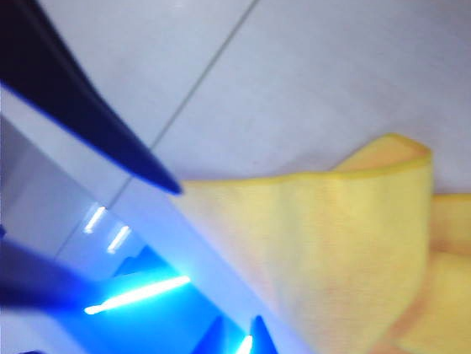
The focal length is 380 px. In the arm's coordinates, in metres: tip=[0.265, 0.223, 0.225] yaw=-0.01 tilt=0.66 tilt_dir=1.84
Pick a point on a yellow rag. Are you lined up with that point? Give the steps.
Yellow rag: at (399, 280)
Going straight down, the gripper lands at: (315, 248)
Error right in the image: about 0.052 m
Error up in the image: about -0.016 m
Image right, in the arm's axes = (cos(yaw), sin(yaw)) = (cos(-0.01), sin(-0.01)) = (1.000, -0.010)
Image up, in the arm's axes = (-sin(yaw), cos(yaw)) = (0.010, 1.000)
Move = error right * image right + error up * image up = 0.052 * (1.000, -0.010) + (-0.016) * (0.010, 1.000) = (0.052, -0.017) m
New position = tip + move = (0.265, 0.223) + (0.052, -0.017) = (0.317, 0.206) m
Distance to move = sqrt(0.052^2 + (-0.017)^2) = 0.055 m
Lined up (within 0.02 m)? 0.055 >= 0.02, so no
